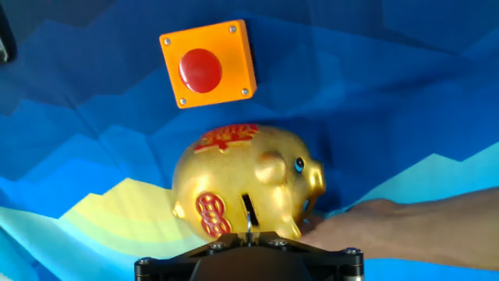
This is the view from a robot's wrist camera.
Input: The orange block — how wide is it in reality? Roughly is fine.
Output: 81 millimeters
Input: If I'm looking through this camera, how far away is the orange block? Roughly is fine.
Output: 316 millimeters
